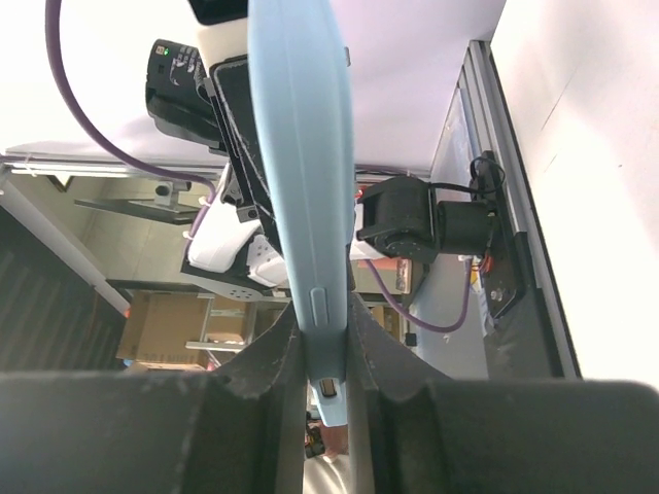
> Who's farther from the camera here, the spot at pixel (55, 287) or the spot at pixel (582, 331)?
spot at pixel (55, 287)
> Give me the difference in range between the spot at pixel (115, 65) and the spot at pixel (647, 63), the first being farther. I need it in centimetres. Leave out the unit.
41.5
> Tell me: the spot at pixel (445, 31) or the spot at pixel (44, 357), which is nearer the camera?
spot at pixel (445, 31)
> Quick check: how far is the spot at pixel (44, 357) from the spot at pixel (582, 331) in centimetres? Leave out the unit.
340.2
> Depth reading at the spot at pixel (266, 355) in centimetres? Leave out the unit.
8.6
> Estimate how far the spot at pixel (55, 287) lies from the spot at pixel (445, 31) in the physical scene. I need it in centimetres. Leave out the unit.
326.4
